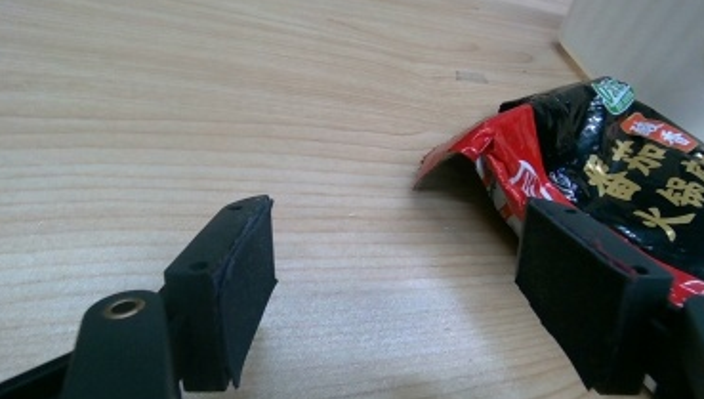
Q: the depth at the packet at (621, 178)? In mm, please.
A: roughly 180 mm
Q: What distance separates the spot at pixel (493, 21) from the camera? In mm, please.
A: roughly 304 mm
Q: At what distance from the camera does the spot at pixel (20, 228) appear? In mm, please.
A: roughly 117 mm
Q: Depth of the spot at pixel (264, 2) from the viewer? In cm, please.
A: roughly 23.7 cm
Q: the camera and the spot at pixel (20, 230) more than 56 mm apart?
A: yes
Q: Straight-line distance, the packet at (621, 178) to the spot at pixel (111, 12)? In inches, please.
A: roughly 9.6 in
